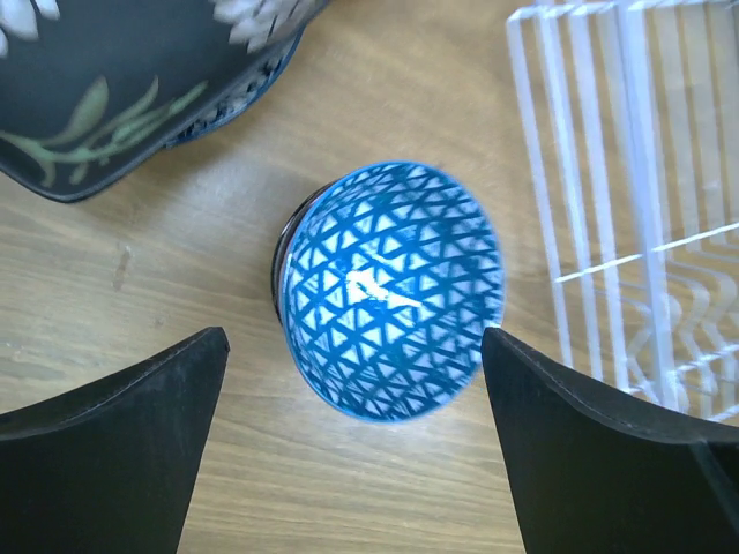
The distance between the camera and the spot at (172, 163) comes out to 26 cm.
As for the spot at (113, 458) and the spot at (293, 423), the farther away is the spot at (293, 423).
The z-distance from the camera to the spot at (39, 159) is 17 cm.
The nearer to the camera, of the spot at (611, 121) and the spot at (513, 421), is the spot at (513, 421).
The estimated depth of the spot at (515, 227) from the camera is 34 cm.
